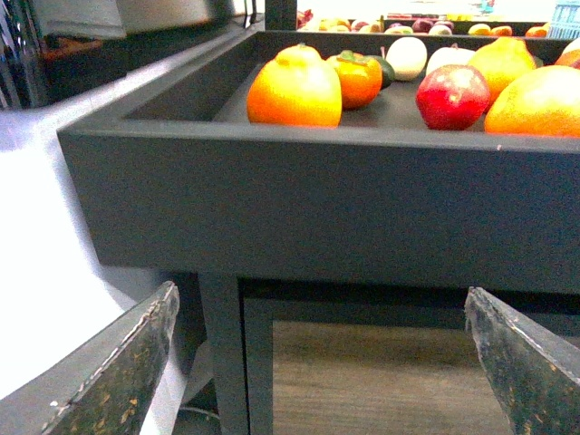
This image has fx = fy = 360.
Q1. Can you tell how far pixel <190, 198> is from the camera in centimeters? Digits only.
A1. 19.2

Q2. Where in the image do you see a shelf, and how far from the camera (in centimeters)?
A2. <317, 208>, 19.3cm

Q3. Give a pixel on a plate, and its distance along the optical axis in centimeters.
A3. No plate in view.

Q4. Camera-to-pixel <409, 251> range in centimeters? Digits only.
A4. 20.2

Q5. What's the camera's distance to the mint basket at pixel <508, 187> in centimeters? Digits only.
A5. No mint basket in view.

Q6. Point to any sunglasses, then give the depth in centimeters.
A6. No sunglasses in view.

